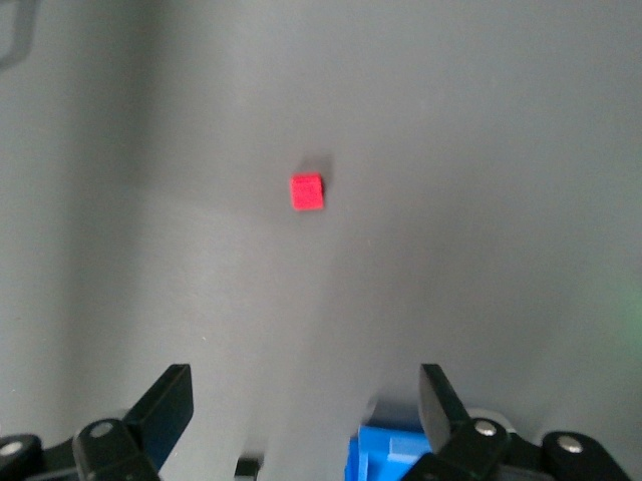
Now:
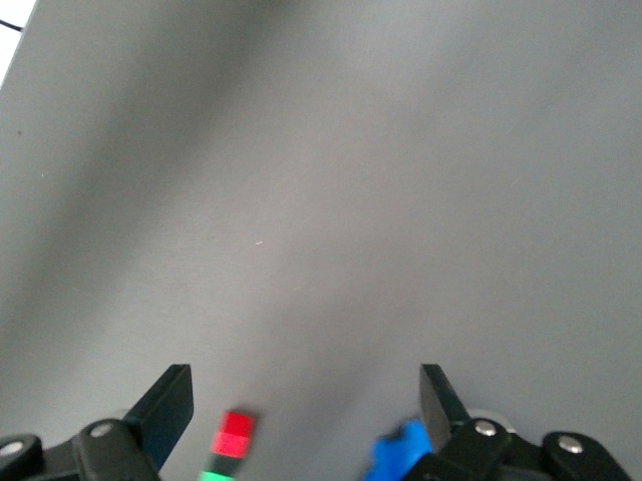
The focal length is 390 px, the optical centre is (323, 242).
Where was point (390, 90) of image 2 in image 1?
[243, 216]
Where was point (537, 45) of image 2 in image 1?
[337, 148]
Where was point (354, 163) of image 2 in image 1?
[240, 271]
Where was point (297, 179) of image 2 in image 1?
[205, 294]
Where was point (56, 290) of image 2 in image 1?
[80, 408]
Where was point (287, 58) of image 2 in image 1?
[161, 220]
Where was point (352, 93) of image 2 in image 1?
[217, 227]
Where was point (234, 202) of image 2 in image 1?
[170, 321]
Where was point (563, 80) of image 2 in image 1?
[369, 165]
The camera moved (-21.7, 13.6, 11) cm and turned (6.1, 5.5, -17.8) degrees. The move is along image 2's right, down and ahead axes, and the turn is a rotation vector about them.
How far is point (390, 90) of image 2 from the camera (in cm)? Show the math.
In image 1: (243, 216)
Lens distortion: small
Corrected for the turn = (243, 216) rotated by (-6.1, -5.5, 17.8) degrees = (210, 227)
Shift in x = 210 − 390 = -180 px
Pixels from centre = 210 − 323 = -113 px
Depth = (focal length × move right − pixels from centre × move ahead) / shift = (390 × (-21.7) − (-113) × 11) / (-180) = (-8463 − (-1243)) / (-180) = -7220 / (-180) = 40.1 cm
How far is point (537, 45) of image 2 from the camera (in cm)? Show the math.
In image 1: (337, 148)
Lens distortion: small
Corrected for the turn = (337, 148) rotated by (-6.1, -5.5, 17.8) degrees = (321, 193)
Shift in x = 321 − 537 = -216 px
Pixels from centre = 321 − 323 = -2 px
Depth = (focal length × move right − pixels from centre × move ahead) / shift = (390 × (-21.7) − (-2) × 11) / (-216) = (-8463 − (-22)) / (-216) = -8441 / (-216) = 39.1 cm
